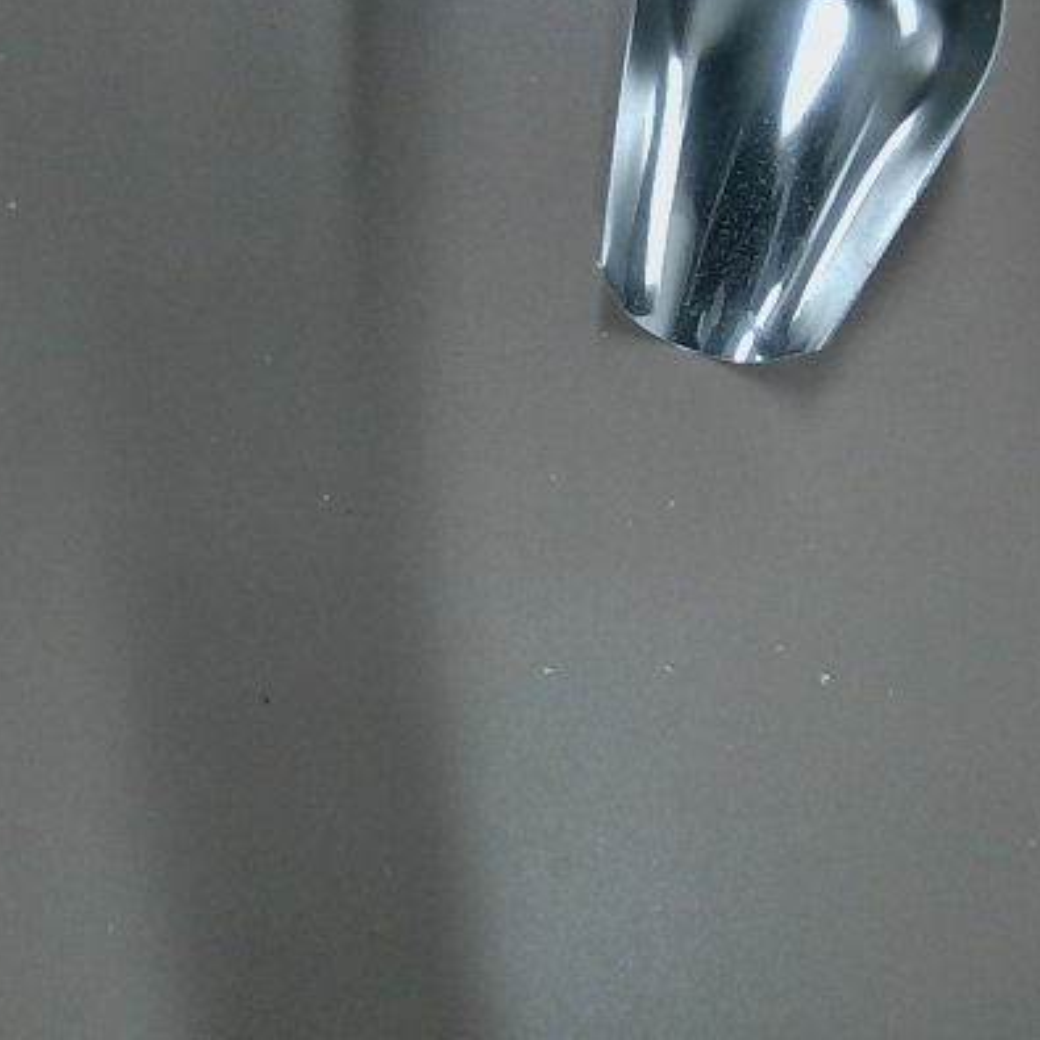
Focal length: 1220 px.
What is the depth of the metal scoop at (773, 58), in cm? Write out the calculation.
Physical size ≈ 9.4 cm
Endpoints: (633, 27), (970, 102)
Size in pixels = √((970 − 633)² + (102 − 27)²) = 345 px
Distance = focal length × physical size ÷ size in pixels = 1220 × 9.4 ÷ 345 = 33.2 cm
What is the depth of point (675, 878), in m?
0.363
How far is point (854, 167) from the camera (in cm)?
33.6
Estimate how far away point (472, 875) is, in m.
0.361
